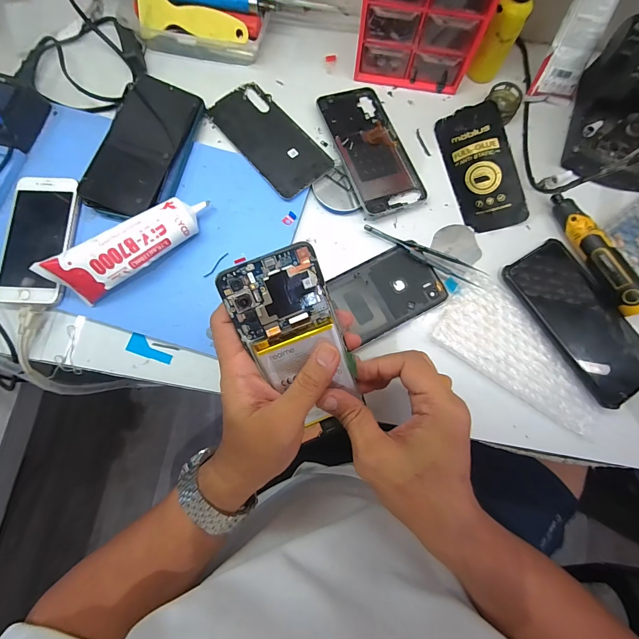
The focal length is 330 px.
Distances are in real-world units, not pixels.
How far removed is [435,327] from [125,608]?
0.348 metres

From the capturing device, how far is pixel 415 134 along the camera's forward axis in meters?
0.387

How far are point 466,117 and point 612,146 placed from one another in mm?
168

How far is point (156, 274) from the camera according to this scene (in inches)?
13.34

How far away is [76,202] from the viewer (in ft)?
1.139

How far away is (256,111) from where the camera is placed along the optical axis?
0.389 metres

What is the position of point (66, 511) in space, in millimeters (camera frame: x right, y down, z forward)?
(-778, 590, 1017)

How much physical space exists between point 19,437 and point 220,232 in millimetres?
1110

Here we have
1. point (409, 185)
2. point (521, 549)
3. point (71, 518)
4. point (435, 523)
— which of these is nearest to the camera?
point (435, 523)

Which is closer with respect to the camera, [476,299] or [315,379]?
[315,379]

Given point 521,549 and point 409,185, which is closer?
point 521,549

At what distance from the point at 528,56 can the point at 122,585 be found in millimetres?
698

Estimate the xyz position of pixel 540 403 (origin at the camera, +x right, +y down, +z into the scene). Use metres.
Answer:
(0.212, 0.081, 0.318)

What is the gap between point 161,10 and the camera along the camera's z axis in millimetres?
375

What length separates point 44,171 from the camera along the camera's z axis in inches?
14.93

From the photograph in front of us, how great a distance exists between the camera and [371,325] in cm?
33.7

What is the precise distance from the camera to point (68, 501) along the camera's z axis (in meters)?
1.024

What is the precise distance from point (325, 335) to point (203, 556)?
20.7cm

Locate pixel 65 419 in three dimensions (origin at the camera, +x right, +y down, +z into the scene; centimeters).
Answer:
(-82.7, 32.6, 107.5)

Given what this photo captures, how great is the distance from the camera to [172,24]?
0.383m

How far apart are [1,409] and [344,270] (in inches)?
18.14

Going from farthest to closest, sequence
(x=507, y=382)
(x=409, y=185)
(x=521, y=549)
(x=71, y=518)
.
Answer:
(x=71, y=518) → (x=409, y=185) → (x=507, y=382) → (x=521, y=549)

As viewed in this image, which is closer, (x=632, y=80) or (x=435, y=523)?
(x=435, y=523)
